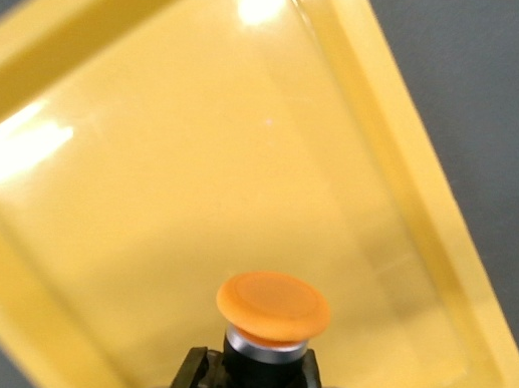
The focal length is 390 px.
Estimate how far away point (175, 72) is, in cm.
20.7
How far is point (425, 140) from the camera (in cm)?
18.9
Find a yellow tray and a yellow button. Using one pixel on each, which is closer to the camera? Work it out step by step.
Yellow tray: pixel (149, 147), depth ≈ 22.0 cm
Yellow button: pixel (271, 307), depth ≈ 12.8 cm
Depths: 12.8 < 22.0
Closer to the camera: yellow button
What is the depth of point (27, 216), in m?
0.23
